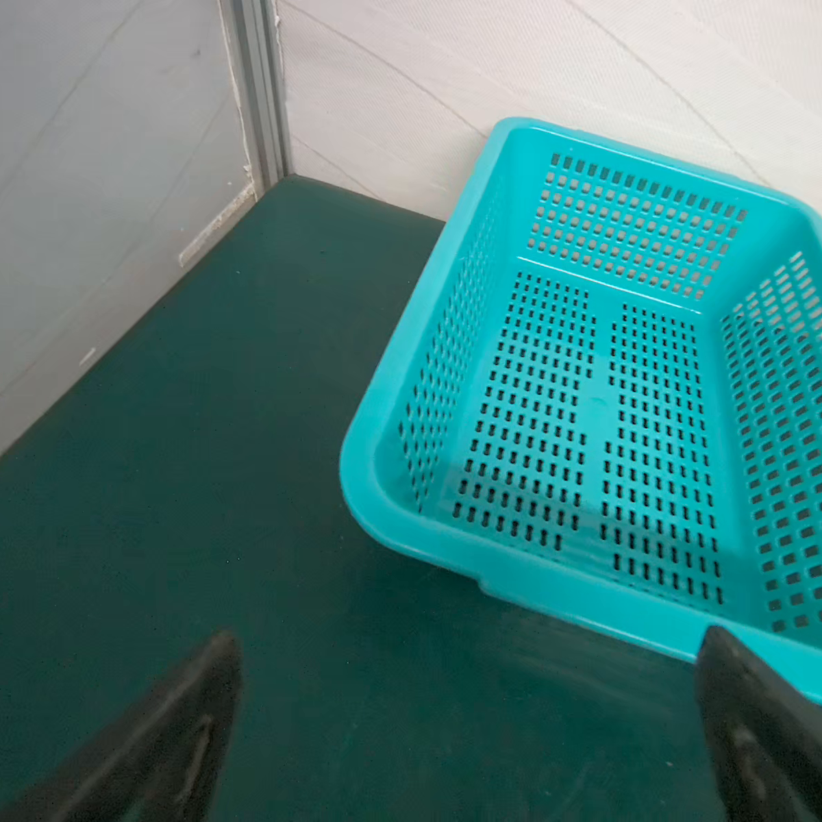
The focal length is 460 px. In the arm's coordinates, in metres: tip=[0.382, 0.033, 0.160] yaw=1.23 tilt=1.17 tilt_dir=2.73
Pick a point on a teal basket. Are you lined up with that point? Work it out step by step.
Teal basket: pixel (636, 438)
Spot straight below the gripper: (405, 746)
Offset right in the picture ~ 0.152 m
Offset up in the picture ~ 0.171 m
Picture right, in the arm's axes = (cos(yaw), sin(yaw)) = (cos(1.23), sin(1.23)) = (0.334, 0.942)
Picture up, in the arm's axes = (-sin(yaw), cos(yaw)) = (-0.942, 0.334)
Move = offset right * picture right + offset up * picture up = 0.152 * (0.334, 0.942) + 0.171 * (-0.942, 0.334) = (-0.110, 0.200) m
New position = tip + move = (0.382, 0.033) + (-0.110, 0.200) = (0.272, 0.233) m
Length of the move = sqrt((-0.110)**2 + 0.200**2) = 0.228 m
Lined up (within 0.02 m)? 0.228 >= 0.02, so no
